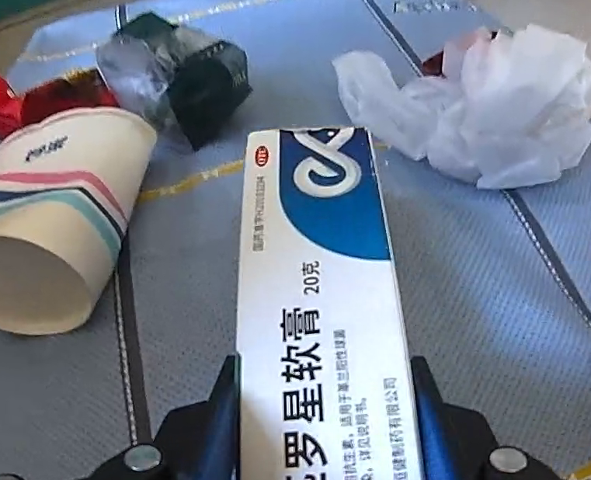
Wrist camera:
Operator: Are the camera and point (107, 371) separated by more than 10 inches? Answer yes or no.
Robot: No.
Operator: Are the camera and point (308, 403) separated by more than 6.7 inches? Answer yes or no.
Robot: No.
Operator: Are the camera and point (584, 167) separated by more than 10 inches? Answer yes or no.
Robot: No.
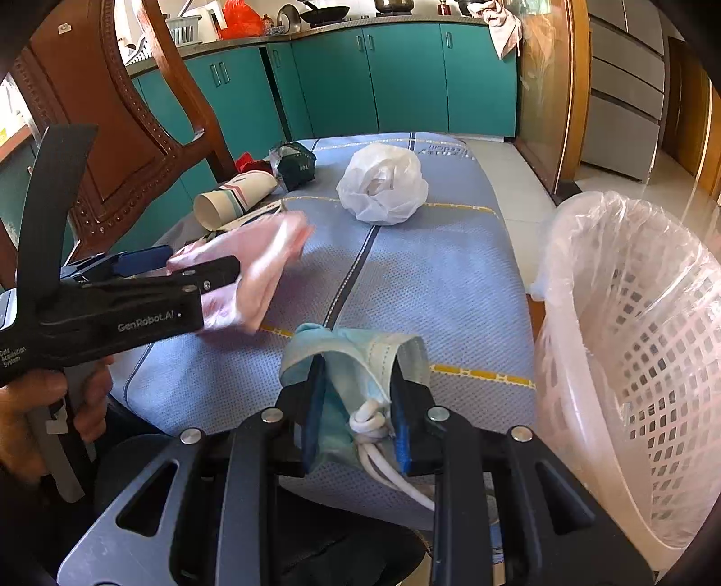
Operator: Are the camera and point (528, 158) separated by more than 20 inches? Answer yes or no.
Robot: Yes.
Operator: Are the camera and point (245, 379) separated by more than 10 inches? Answer yes or no.
Robot: No.
Operator: Are the camera and point (225, 359) separated by more than 4 inches? Answer yes or no.
Robot: Yes.
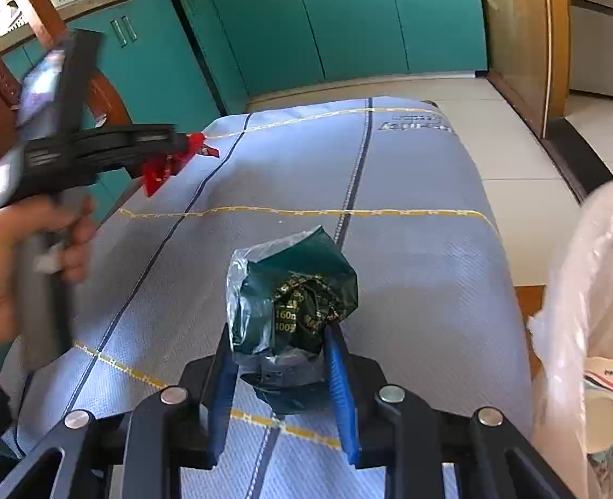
Operator: Are the camera and point (458, 36) separated by more than 40 inches? Answer yes or no.
Robot: Yes.
Operator: Are the camera and point (361, 492) separated by more than 10 inches? Answer yes or no.
Robot: No.
Operator: Are the camera and point (24, 130) separated by more than 3 inches? Answer yes or no.
Robot: Yes.
